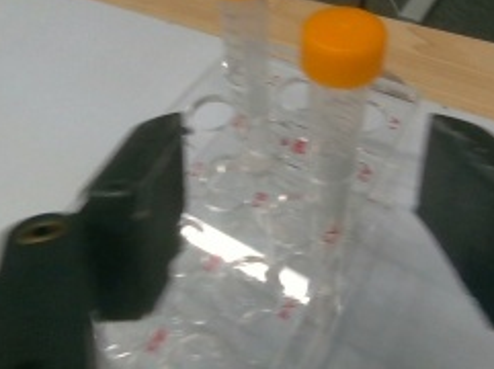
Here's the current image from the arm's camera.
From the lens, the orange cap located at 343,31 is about 11 cm away.
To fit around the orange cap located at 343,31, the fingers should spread 2 cm.
